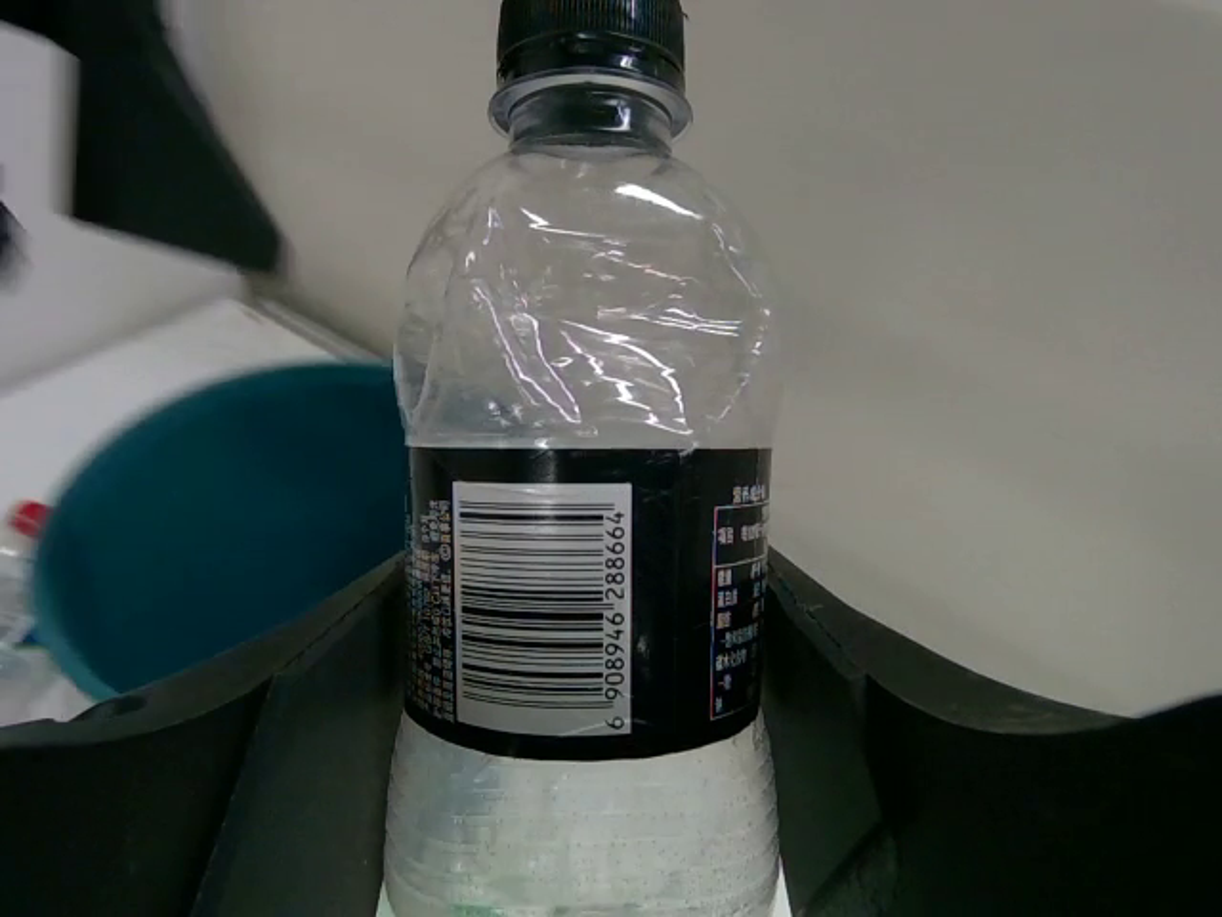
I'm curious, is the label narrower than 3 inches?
yes
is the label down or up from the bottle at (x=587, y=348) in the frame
down
